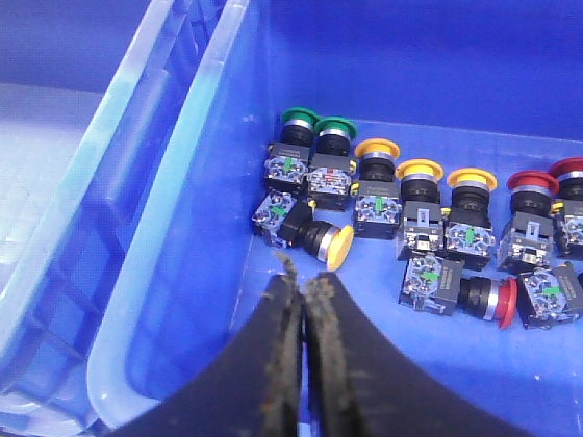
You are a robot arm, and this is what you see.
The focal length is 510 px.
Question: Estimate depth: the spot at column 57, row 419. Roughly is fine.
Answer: It's about 293 mm away.

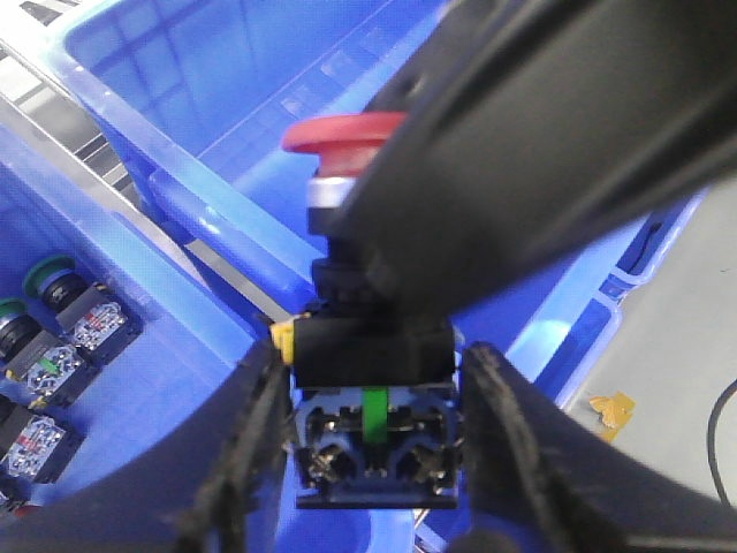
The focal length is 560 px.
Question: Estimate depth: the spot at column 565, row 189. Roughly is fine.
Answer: It's about 72 mm away.

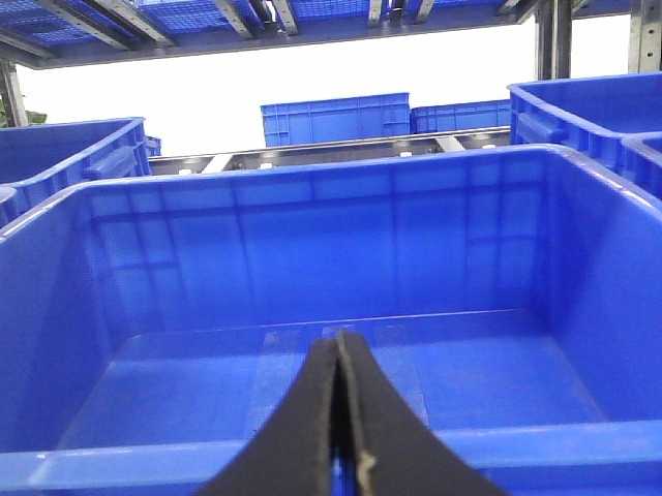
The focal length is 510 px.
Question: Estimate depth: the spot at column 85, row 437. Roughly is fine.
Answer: It's about 389 mm away.

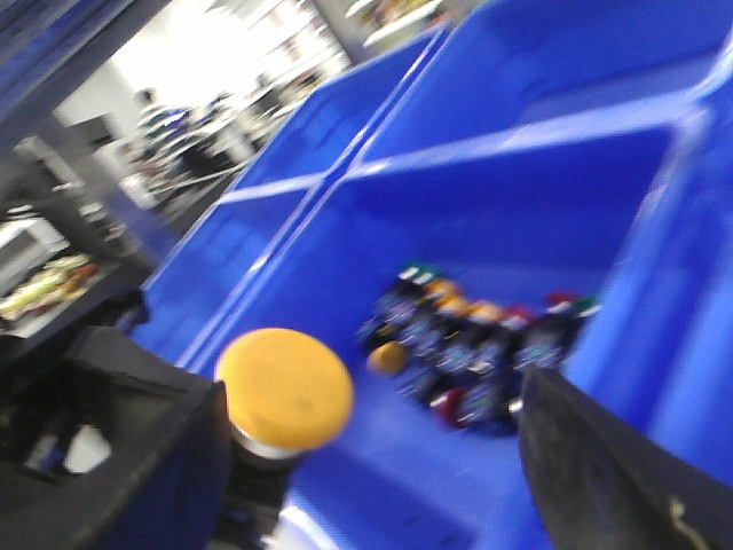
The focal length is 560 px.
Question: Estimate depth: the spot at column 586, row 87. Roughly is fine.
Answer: It's about 754 mm away.

